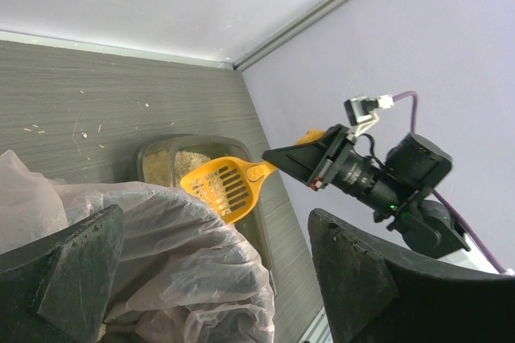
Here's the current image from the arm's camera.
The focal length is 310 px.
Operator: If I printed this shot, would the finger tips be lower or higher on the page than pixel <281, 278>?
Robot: higher
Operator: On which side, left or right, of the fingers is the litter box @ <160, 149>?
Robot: left
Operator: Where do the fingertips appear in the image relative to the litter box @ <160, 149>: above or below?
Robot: below
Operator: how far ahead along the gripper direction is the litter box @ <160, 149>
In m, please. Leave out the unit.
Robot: 0.250
